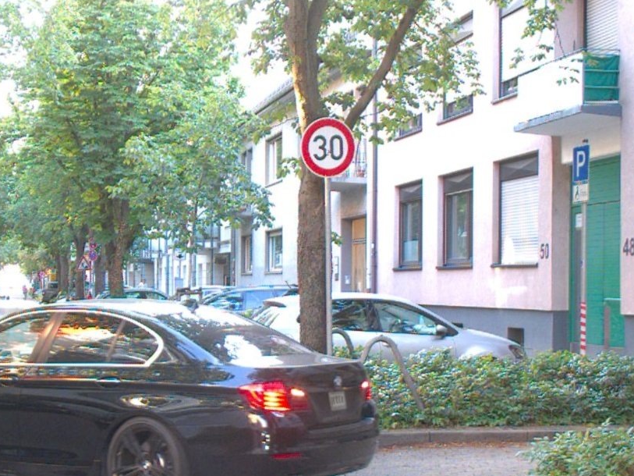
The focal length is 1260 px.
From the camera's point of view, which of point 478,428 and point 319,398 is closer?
point 319,398

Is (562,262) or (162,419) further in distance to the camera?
(562,262)

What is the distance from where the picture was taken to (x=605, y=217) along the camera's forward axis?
21080 millimetres

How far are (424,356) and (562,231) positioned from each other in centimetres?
806

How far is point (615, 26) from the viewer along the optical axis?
21485 millimetres

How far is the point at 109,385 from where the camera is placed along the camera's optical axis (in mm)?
8805

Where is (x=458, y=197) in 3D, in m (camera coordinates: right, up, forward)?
(3.10, 0.85, 28.30)

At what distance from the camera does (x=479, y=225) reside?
25.6 meters

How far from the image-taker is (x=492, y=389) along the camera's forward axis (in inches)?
524

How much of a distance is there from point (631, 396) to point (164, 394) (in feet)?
21.3

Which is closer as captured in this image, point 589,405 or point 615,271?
point 589,405

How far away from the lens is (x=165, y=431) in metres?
8.51

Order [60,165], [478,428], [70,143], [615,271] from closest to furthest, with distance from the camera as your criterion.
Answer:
[478,428] < [615,271] < [70,143] < [60,165]

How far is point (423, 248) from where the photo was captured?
96.4 feet

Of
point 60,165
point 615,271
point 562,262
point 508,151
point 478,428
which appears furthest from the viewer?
point 60,165

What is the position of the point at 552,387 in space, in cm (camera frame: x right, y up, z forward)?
(247, -151, 1359)

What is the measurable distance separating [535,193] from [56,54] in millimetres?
17590

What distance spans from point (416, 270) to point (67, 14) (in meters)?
10.4

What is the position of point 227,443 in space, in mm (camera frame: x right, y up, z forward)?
(-597, -1313, 8401)

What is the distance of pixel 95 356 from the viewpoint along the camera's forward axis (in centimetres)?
955

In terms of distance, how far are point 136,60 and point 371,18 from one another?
24444 mm

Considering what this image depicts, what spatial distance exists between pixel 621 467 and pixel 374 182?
26.3 meters

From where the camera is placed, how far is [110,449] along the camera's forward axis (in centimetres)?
878
